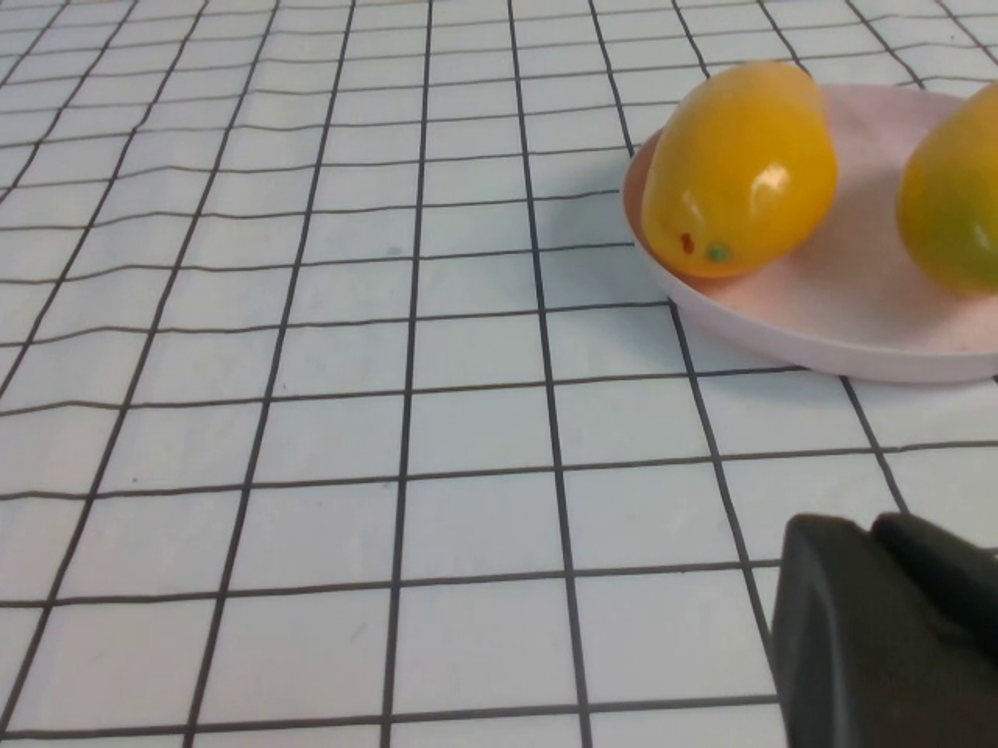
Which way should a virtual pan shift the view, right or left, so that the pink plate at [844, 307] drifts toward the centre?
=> right
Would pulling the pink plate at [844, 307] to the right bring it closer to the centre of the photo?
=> no
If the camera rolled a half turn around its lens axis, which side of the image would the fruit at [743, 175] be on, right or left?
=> left
